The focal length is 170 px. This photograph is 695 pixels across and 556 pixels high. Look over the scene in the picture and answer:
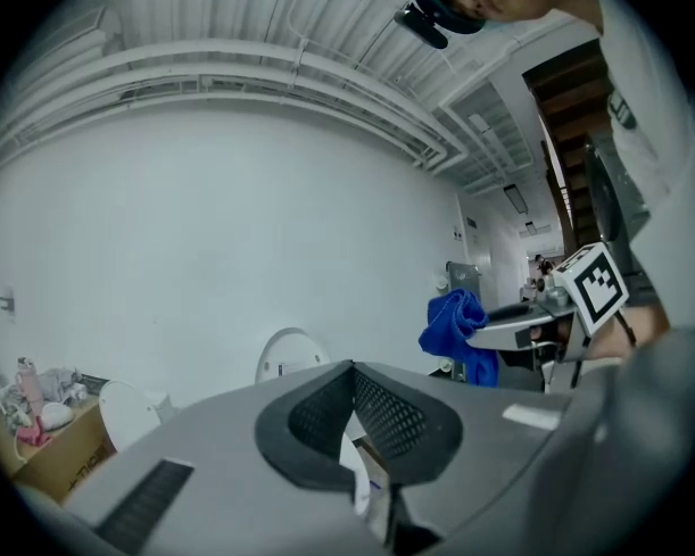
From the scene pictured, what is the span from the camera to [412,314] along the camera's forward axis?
1.370 meters

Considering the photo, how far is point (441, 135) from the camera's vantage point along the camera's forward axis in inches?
48.46

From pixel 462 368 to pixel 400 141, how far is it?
2253 mm

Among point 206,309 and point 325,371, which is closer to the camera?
point 325,371

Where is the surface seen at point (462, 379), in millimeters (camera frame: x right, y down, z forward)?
(1037, 915, 1253)

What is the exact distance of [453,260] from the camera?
176.7 cm

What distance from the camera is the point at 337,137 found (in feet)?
4.088

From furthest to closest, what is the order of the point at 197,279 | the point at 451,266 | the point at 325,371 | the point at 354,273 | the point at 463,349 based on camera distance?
1. the point at 451,266
2. the point at 354,273
3. the point at 197,279
4. the point at 463,349
5. the point at 325,371

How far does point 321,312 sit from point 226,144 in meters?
1.306

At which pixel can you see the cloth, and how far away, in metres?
(457,328), 0.170 metres

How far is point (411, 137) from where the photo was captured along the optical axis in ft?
4.763

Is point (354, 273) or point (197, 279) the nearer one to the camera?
point (197, 279)

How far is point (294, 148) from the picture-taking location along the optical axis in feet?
3.475

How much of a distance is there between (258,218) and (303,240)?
0.297 meters

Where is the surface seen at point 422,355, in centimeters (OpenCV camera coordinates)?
(67.0, 69.2, 138.9)

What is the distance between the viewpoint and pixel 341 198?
46.82 inches

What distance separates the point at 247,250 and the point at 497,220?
171.30 inches

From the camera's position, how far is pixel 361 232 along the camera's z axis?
122.7 cm
